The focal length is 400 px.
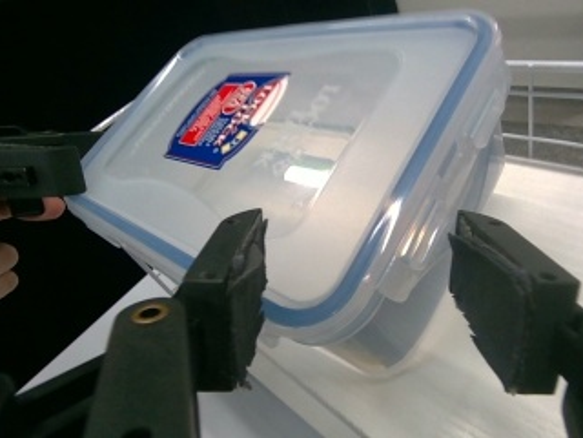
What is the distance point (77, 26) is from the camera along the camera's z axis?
105.3 cm

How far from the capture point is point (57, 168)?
0.711 ft

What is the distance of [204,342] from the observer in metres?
0.067

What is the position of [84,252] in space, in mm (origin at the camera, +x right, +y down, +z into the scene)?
(-643, 106, 1299)

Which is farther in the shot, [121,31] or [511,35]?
[511,35]

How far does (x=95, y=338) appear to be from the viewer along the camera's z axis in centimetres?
53.9

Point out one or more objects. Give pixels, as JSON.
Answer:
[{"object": "container", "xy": [305, 165]}]

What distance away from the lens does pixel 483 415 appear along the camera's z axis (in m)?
0.280

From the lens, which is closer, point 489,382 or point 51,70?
point 489,382

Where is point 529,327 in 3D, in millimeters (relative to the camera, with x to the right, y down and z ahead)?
(40, 18, 63)

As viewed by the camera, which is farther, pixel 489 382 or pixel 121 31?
pixel 121 31

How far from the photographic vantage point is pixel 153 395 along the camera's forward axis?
0.155ft

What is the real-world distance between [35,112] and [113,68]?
0.761ft

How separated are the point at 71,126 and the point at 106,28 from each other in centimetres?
28.1

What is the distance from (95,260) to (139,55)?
652 millimetres

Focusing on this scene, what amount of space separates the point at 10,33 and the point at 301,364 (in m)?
1.048

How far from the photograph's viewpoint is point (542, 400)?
271 millimetres

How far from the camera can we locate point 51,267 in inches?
49.17
